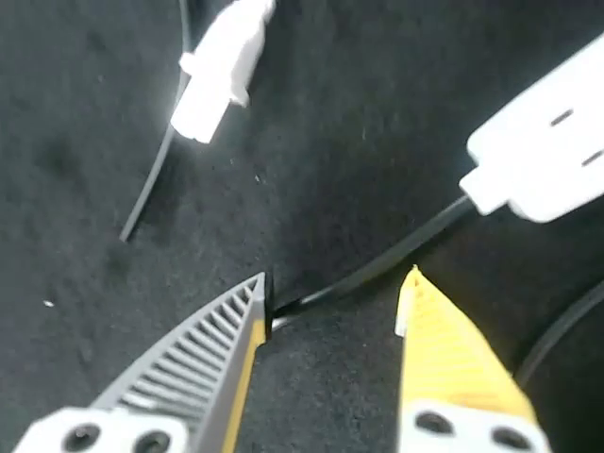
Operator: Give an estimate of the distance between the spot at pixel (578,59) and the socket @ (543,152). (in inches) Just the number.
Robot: 1.0
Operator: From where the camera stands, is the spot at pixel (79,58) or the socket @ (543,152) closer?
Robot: socket @ (543,152)
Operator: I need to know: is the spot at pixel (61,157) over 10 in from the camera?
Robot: No
